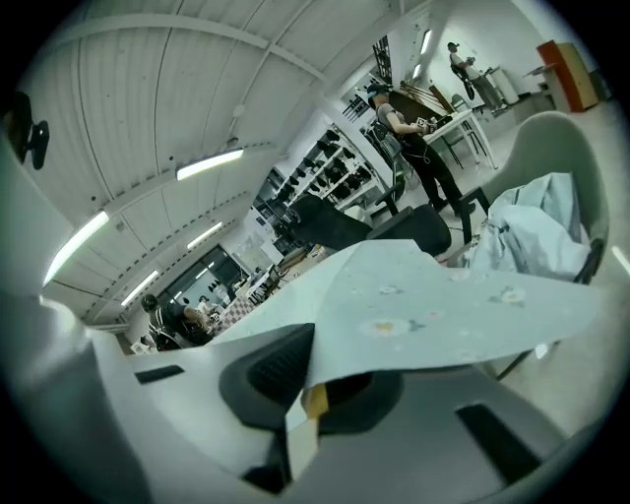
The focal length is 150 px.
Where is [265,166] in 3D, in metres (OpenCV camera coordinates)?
(-1.421, -2.358, 3.824)

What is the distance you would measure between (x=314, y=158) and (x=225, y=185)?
228.8 cm

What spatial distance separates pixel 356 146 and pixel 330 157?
2.003 ft

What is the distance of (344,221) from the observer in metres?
1.088

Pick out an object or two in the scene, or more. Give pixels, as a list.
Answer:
- tablecloth (443, 300)

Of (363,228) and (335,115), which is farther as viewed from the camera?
(335,115)

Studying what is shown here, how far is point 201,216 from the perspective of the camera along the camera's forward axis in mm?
3335

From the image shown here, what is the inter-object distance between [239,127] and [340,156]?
6.074 feet

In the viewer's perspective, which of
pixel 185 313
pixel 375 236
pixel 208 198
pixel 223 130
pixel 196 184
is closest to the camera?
pixel 375 236

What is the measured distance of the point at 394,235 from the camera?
564mm

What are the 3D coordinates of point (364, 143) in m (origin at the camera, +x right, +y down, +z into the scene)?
(0.977, -2.064, 2.452)

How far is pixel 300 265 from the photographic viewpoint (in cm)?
419.2

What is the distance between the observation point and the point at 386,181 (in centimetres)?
263.8

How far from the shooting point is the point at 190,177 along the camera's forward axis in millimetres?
2018

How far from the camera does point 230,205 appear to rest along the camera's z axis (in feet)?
13.312

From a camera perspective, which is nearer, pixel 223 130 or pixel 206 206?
pixel 223 130

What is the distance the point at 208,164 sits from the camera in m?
1.731

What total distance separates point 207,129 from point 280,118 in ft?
5.440
